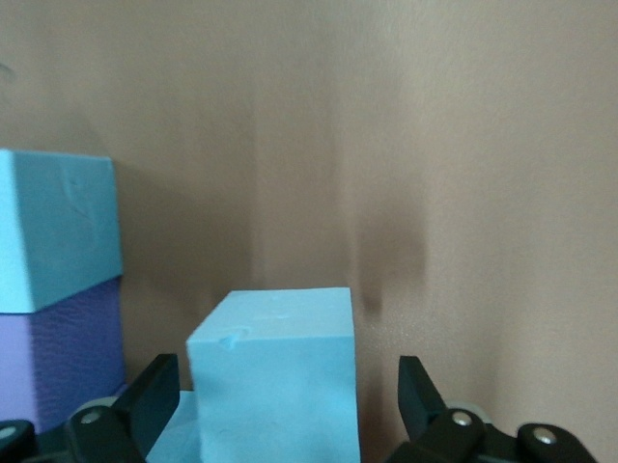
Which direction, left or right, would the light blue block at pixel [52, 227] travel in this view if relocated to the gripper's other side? Right
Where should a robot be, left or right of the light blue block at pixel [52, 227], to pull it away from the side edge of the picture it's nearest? Right
